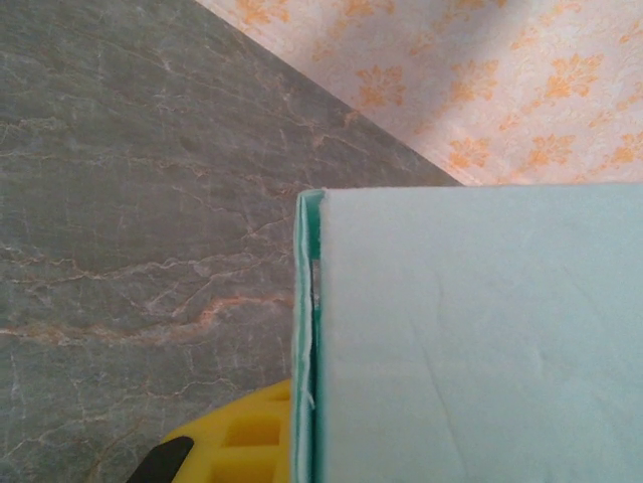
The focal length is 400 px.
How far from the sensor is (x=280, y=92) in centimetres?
36.1

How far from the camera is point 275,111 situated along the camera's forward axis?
34.4 cm

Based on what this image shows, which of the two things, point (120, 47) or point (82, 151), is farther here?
point (120, 47)

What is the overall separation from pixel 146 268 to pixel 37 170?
0.073 metres

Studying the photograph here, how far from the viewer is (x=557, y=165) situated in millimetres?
479

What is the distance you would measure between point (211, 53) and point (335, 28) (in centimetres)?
11.8

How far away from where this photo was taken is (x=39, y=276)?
181mm

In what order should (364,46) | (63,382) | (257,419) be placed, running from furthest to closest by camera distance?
(364,46) > (63,382) > (257,419)

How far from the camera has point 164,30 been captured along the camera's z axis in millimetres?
306

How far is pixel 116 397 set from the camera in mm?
177

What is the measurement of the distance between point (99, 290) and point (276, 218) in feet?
0.418

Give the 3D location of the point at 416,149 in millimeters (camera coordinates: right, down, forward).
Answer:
(119, -110, 469)

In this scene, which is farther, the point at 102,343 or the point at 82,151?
the point at 82,151

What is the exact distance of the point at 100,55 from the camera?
259 millimetres

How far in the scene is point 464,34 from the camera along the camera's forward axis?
362 millimetres

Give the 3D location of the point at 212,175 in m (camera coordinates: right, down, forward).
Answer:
(-0.071, -0.045, 0.269)

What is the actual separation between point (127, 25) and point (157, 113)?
0.079m
